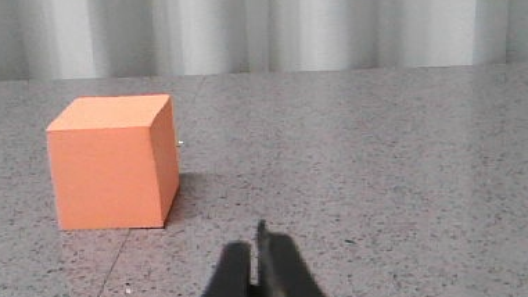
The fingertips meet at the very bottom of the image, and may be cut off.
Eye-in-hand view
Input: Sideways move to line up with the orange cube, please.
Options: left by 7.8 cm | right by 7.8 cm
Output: left by 7.8 cm
